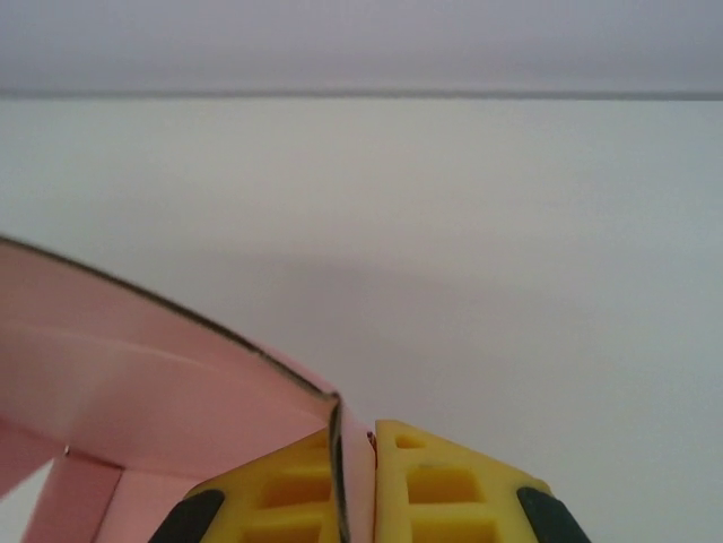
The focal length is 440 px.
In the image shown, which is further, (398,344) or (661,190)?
(661,190)

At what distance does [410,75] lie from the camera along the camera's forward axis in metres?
0.461

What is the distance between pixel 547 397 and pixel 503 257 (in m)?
0.100

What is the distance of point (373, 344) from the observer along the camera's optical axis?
0.869 feet

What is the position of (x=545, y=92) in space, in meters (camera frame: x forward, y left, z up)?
(0.434, -0.180, 0.177)

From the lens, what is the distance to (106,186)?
398mm

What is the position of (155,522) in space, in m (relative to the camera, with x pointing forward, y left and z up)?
(0.147, 0.070, -0.084)

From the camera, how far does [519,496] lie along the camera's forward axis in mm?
63

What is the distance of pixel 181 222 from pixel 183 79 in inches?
10.02

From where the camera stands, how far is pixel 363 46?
0.465 meters

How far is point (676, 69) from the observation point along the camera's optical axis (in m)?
0.413

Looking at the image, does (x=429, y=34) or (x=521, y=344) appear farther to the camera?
(x=429, y=34)

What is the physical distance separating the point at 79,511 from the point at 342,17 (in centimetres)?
46.1

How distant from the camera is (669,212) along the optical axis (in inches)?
12.20

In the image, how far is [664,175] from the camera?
33.4cm

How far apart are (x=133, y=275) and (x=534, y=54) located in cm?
42.0

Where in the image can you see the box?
[137,396]

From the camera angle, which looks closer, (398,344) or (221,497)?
(221,497)
